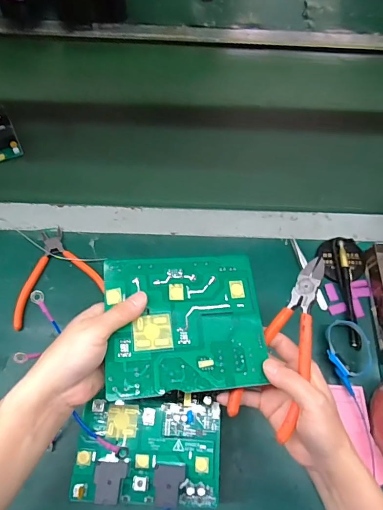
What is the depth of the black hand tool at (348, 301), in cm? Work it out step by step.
Edges: (338, 240), (358, 349)
Real size across the view ≈ 15.5 cm
Size in pixels = sqrt((358 - 338)^2 + (349 - 240)^2) = 111 px
Focal length ≈ 370 px
Depth = focal length * real size / size in pixels = 370 * 15.5 / 111 = 51.7 cm
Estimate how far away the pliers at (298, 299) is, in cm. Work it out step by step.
Edges: (318, 256), (233, 417)
Real size across the view ≈ 15.6 cm
Size in pixels = sqrt((318 - 233)^2 + (417 - 256)^2) = 182 px
Depth = focal length * real size / size in pixels = 370 * 15.6 / 182 = 31.7 cm
